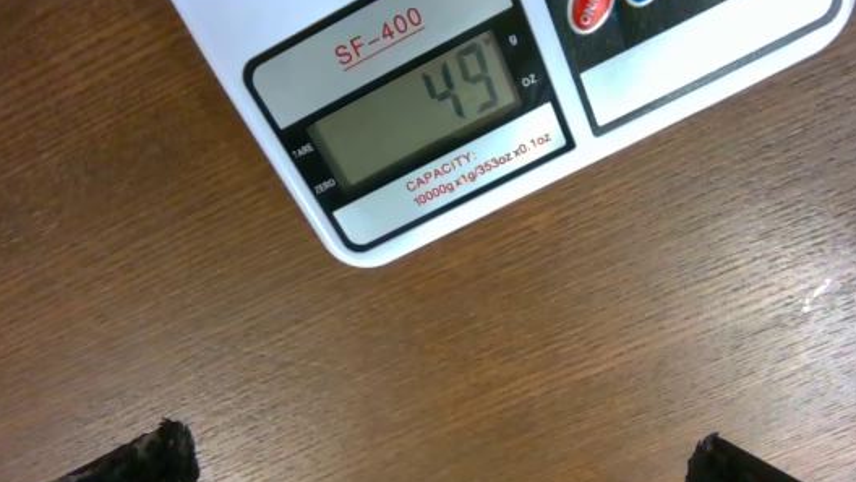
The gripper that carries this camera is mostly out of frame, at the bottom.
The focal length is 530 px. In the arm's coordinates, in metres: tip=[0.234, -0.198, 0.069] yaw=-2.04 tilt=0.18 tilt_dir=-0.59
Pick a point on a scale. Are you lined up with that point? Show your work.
Scale: pixel (430, 94)
Where the gripper would land: (445, 311)
Offset right in the picture ~ -0.005 m
Offset up in the picture ~ 0.066 m
Picture right, in the arm's axes = (cos(yaw), sin(yaw)) = (cos(-2.04), sin(-2.04)) = (-0.452, -0.892)
Picture up, in the arm's axes = (-sin(yaw), cos(yaw)) = (0.892, -0.452)
Move = offset right * picture right + offset up * picture up = -0.005 * (-0.452, -0.892) + 0.066 * (0.892, -0.452) = (0.061, -0.025) m
Target = tip + move = (0.234, -0.198) + (0.061, -0.025) = (0.295, -0.223) m
Length of the move = sqrt(0.061**2 + (-0.025)**2) = 0.066 m
Lined up (within 0.02 m)? 0.066 >= 0.02, so no
